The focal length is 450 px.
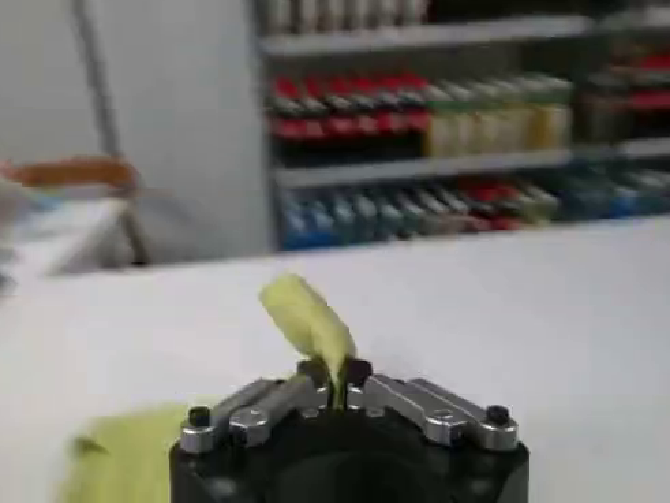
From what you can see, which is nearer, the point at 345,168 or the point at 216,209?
the point at 345,168

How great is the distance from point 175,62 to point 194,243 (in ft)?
2.43

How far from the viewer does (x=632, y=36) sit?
1.21 metres

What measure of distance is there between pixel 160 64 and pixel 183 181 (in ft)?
1.48

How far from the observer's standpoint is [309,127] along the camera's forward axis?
1.28 m

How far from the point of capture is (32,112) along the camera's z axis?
168.7 centimetres

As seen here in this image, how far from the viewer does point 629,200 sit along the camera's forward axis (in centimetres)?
150.1

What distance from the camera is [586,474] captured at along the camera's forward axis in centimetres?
30.0

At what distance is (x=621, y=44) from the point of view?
3.964 feet

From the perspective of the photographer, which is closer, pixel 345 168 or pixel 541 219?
pixel 345 168

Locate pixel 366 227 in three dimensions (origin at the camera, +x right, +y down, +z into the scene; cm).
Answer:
(9.5, -7.4, 141.1)

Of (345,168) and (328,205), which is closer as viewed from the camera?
(345,168)

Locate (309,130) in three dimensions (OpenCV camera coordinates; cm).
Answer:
(-7.6, -34.3, 128.2)

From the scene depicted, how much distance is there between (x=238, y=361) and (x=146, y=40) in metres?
1.62

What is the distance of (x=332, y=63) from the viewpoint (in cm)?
153.0

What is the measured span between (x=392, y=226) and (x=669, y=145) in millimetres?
866

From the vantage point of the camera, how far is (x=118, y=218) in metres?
0.91
